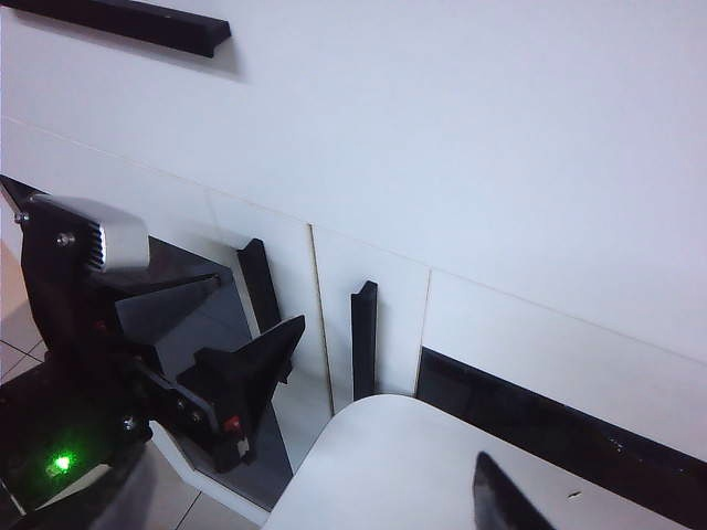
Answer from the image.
Guess how far the point at (x=362, y=83) is from the lens.
=> about 0.194 m
What's the range from the camera to the point at (x=337, y=436)?
=> about 0.306 m
From the camera's point of view, is the point at (x=504, y=465) more than 0.2 m away? Yes or no?
=> yes
How far away does the point at (x=687, y=89) sit from the point where this was shot?
=> about 0.143 m
Camera-wise, the point at (x=587, y=375) or the point at (x=673, y=122), which is closer?
=> the point at (x=673, y=122)
How far does the camera sit from the point at (x=570, y=251)?
=> about 0.201 m
